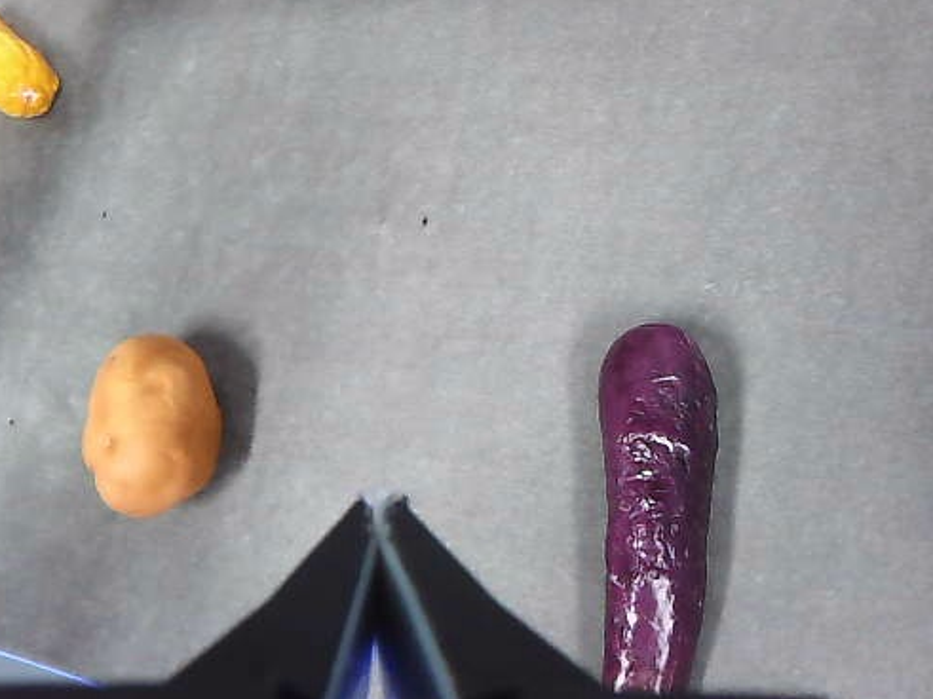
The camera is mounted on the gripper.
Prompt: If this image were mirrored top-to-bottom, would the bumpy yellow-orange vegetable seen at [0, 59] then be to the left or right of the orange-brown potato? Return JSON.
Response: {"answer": "left"}

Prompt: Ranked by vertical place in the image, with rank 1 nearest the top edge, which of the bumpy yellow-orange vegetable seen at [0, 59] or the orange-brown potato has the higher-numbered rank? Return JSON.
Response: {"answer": "the orange-brown potato"}

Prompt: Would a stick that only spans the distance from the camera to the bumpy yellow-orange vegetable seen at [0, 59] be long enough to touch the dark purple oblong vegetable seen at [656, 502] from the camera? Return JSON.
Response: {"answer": "yes"}

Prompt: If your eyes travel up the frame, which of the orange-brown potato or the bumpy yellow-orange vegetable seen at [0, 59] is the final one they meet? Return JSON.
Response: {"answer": "the bumpy yellow-orange vegetable"}

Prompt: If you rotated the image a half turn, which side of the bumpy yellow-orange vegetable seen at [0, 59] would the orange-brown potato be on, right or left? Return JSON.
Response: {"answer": "left"}

